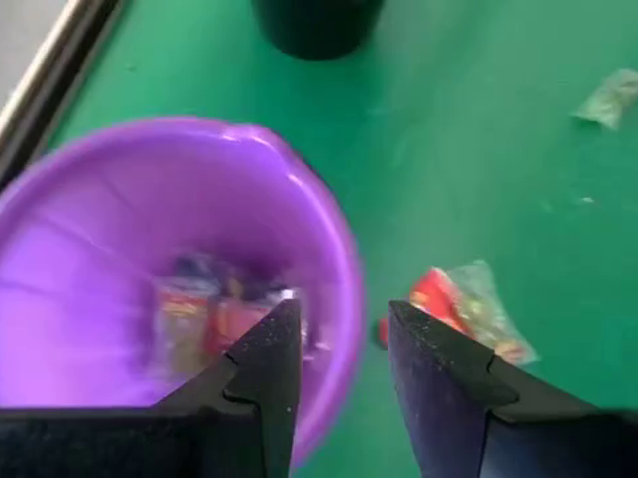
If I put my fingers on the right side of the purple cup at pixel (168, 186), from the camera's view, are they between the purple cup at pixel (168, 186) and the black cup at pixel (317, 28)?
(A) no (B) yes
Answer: (B)
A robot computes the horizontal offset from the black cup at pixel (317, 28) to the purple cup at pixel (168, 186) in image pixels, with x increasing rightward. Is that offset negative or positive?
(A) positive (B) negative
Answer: (B)
